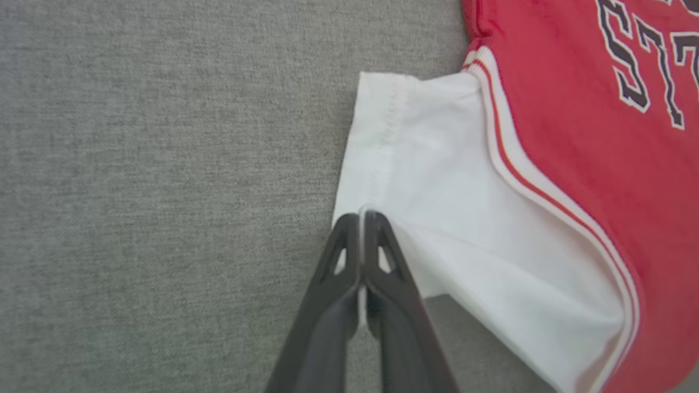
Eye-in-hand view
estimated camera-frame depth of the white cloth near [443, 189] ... 15.0 cm
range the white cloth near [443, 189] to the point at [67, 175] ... 12.8 cm
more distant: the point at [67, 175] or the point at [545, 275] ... the point at [545, 275]
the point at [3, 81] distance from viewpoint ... 11.0 cm
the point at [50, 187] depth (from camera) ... 11.1 cm
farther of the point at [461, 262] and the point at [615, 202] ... the point at [615, 202]
